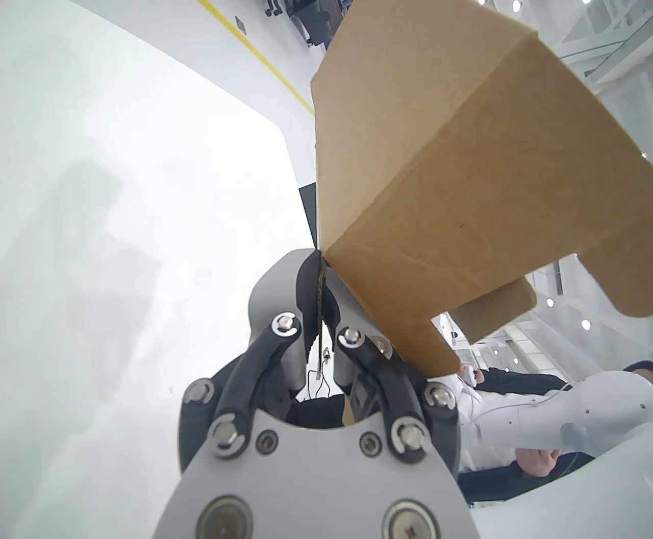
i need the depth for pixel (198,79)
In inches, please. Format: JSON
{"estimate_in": 16.0}

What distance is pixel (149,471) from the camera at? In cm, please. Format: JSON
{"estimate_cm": 22.6}

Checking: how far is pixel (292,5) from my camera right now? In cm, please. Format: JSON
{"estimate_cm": 326.5}

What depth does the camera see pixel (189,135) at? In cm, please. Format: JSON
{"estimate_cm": 36.8}

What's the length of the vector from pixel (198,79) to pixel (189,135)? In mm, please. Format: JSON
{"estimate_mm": 132}

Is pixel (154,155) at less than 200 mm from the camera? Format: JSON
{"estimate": false}

